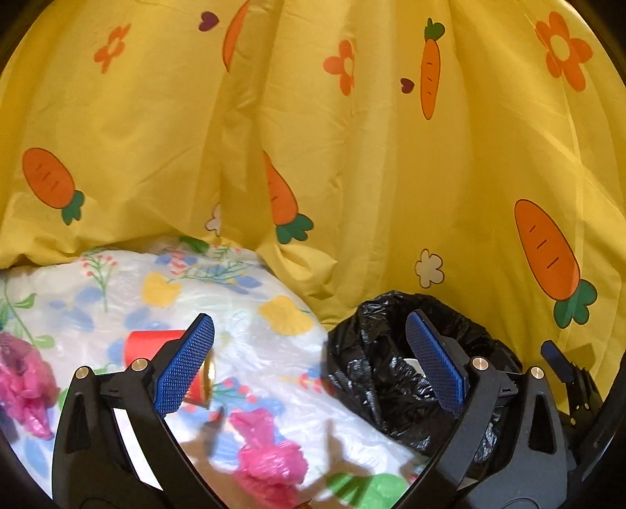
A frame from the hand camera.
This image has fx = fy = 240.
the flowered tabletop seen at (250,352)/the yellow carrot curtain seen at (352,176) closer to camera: flowered tabletop
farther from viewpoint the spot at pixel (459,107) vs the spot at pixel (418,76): spot at pixel (418,76)
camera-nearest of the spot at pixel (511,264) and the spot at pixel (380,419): spot at pixel (380,419)
